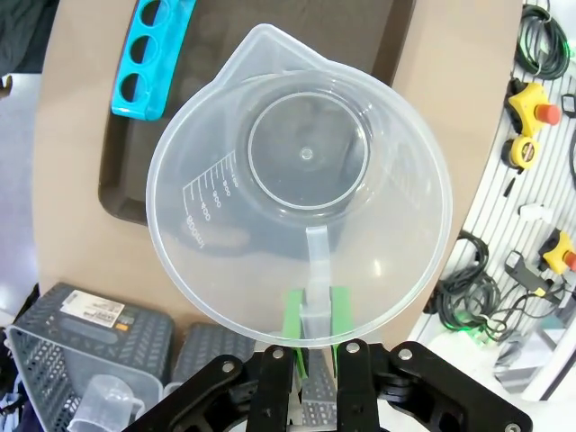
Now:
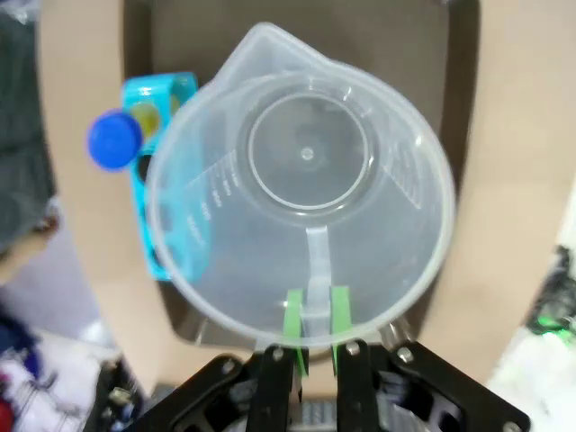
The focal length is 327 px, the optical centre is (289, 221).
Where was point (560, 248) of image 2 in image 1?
[478, 241]
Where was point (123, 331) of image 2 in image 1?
[46, 210]
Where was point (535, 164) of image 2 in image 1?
[456, 114]
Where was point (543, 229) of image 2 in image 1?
[461, 178]
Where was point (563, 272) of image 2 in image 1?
[478, 267]
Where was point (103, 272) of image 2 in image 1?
[54, 133]
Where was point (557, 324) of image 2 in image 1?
[475, 321]
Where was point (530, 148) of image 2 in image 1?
[452, 99]
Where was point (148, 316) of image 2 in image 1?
[77, 190]
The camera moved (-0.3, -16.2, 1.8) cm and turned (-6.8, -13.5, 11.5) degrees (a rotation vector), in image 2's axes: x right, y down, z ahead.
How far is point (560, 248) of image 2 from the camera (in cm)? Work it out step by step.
In image 1: (478, 241)
Lens distortion: too large to triangulate
Estimated depth: about 45.6 cm
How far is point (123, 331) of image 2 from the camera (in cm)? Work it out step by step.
In image 1: (46, 210)
Lens distortion: too large to triangulate
Estimated depth: about 40.9 cm
